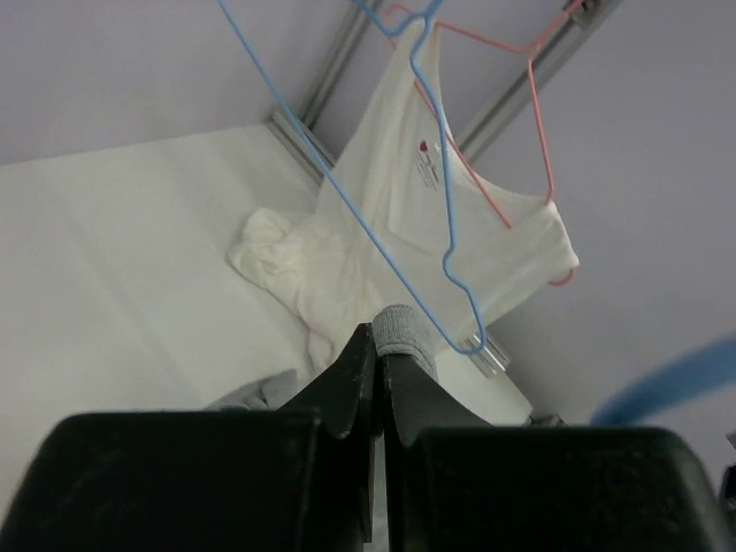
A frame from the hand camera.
Q: Estimate, in the real 3D scene, the distance from the spot at pixel (252,89) to the spot at pixel (109,76).
[A] 35.8 centimeters
[B] 23.9 centimeters
[C] 10.7 centimeters
[D] 16.0 centimeters
A: B
Q: How far is the spot at pixel (483,276) away from the spot at pixel (73,385)?
[A] 319.2 centimeters
[B] 165.1 centimeters
[C] 85.4 centimeters
[D] 44.2 centimeters
A: D
Q: which of the spot at pixel (140,307) and the spot at pixel (73,385) does the camera see from farther away
[A] the spot at pixel (73,385)
[B] the spot at pixel (140,307)
A: B
Q: Give the depth of the spot at pixel (252,89) relative to the camera.
[A] 73.6 centimeters
[B] 41.0 centimeters
[C] 132.3 centimeters
A: A
